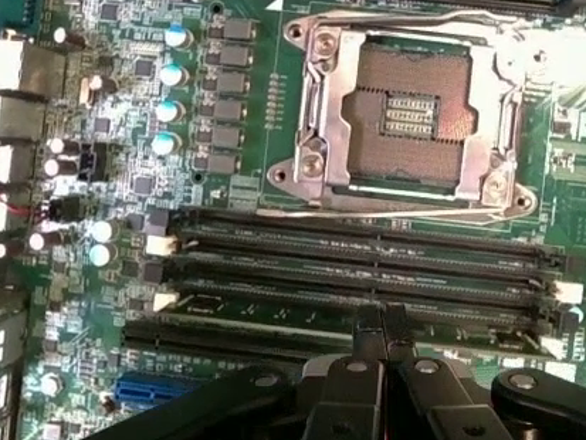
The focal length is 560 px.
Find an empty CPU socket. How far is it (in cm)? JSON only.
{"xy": [403, 104], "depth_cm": 21.4}
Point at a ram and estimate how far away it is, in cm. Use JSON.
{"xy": [243, 308], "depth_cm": 20.5}
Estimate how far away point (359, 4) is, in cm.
21.5
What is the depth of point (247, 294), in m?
0.21
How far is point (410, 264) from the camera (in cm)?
21.2
